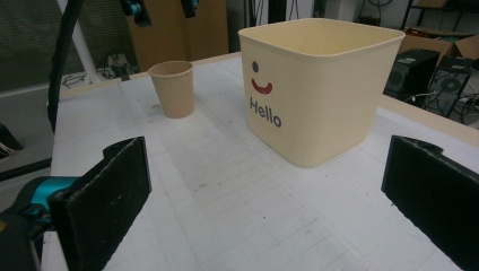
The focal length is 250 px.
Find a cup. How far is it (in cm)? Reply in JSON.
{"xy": [173, 77], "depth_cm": 37.7}
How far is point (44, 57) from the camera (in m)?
2.095
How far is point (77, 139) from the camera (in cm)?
38.7
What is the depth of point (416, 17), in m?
3.006
